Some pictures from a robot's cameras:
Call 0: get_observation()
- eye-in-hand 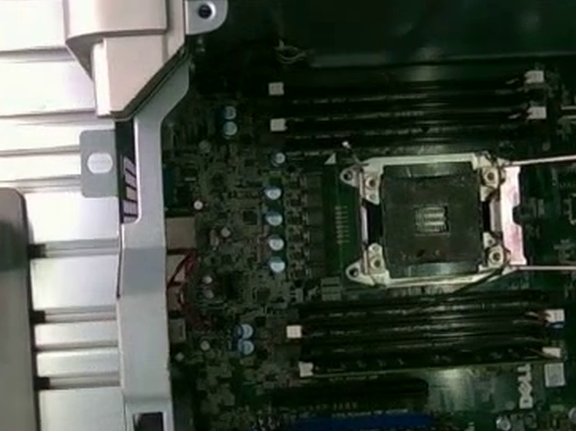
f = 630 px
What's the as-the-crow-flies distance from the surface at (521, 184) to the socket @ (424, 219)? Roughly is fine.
62 millimeters
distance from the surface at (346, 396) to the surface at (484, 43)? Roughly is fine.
208 millimeters
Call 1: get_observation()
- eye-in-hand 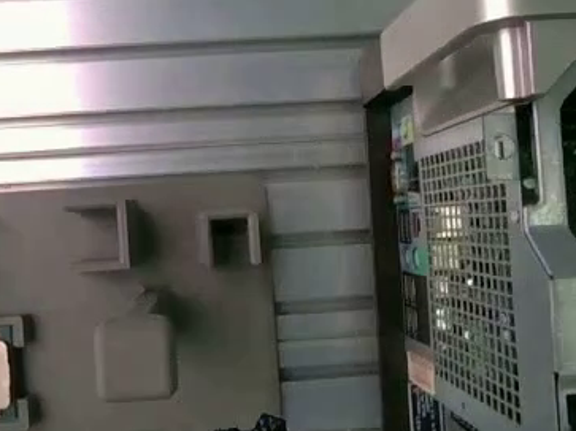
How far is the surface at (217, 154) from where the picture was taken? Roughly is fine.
376 millimeters
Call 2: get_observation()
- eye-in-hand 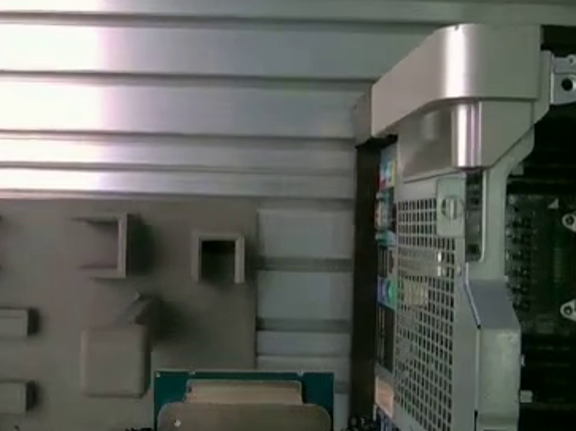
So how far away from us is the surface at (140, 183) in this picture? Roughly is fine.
406 millimeters
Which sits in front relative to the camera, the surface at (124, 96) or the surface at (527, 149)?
The surface at (527, 149)
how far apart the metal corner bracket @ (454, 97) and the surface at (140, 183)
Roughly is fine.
222 millimeters
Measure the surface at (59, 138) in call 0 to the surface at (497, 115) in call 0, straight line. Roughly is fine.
260 millimeters
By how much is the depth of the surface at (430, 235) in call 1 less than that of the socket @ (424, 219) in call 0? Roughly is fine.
50 millimeters
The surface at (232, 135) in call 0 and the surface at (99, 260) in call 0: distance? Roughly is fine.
110 millimeters
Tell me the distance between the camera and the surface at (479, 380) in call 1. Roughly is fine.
282 millimeters
